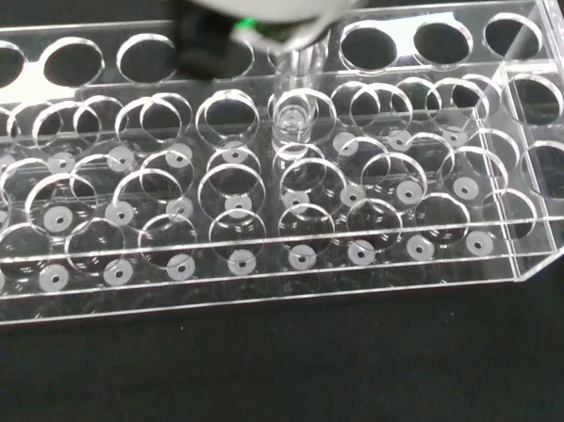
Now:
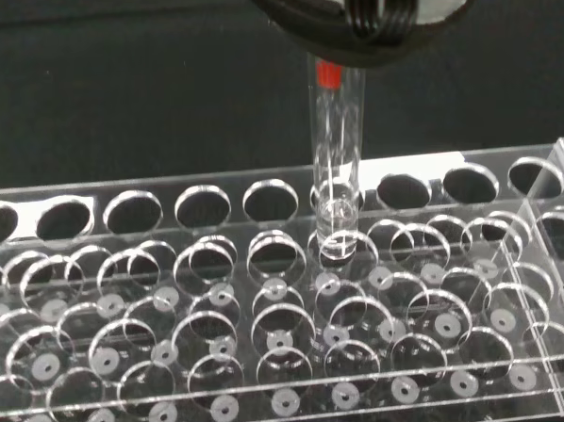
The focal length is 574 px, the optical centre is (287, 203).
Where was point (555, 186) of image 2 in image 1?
[533, 45]
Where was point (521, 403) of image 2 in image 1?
[475, 268]
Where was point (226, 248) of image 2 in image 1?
[180, 105]
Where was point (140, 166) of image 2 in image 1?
[93, 16]
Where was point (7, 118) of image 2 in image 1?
out of view
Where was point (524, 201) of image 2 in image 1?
[501, 63]
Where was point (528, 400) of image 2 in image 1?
[482, 265]
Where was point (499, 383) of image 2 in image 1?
[454, 249]
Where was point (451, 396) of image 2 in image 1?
[406, 259]
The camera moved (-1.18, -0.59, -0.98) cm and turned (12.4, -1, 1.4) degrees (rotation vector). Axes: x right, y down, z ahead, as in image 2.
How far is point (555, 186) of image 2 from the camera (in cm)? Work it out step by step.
In image 1: (533, 45)
Lens distortion: small
Without the rotation = (533, 45) rotated by (-12.4, 1, -1.4) degrees = (534, 166)
Shift in x = 534 - 555 = -21 px
Pixels from centre = 534 - 287 = 247 px
Depth = (focal length × move right - pixels from centre × move ahead) / shift = (574 × (-1.18) - 247 × (-0.98)) / (-21) = (-677.32 - (-242.06)) / (-21) = -435.26 / (-21) = 20.7 cm
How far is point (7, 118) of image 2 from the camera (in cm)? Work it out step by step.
In image 1: out of view, so can't triangulate
Estimated depth ≈ 32.3 cm
